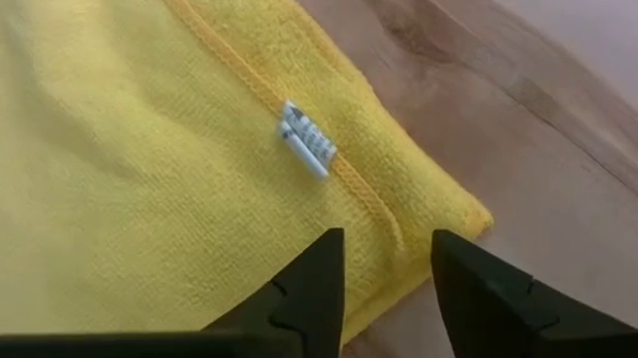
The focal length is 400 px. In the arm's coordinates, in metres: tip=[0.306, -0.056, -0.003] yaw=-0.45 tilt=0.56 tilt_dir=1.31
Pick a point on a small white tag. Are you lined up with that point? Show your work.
Small white tag: pixel (307, 140)
Going straight down, the gripper lands at: (399, 245)
Offset right in the image ≈ -0.026 m
Offset up in the image ≈ 0.030 m
Image right, in the arm's axes = (cos(yaw), sin(yaw)) = (cos(-0.45), sin(-0.45)) = (0.900, -0.435)
Image up, in the arm's axes = (-sin(yaw), cos(yaw)) = (0.435, 0.900)
Move = offset right × image right + offset up × image up = -0.026 × (0.900, -0.435) + 0.030 × (0.435, 0.900) = (-0.010, 0.038) m
Goal = tip + move = (0.306, -0.056) + (-0.010, 0.038) = (0.296, -0.018) m
Length of the move = √((-0.010)² + 0.038²) = 0.039 m
Lined up (within 0.02 m)? 0.039 ≥ 0.02, so no
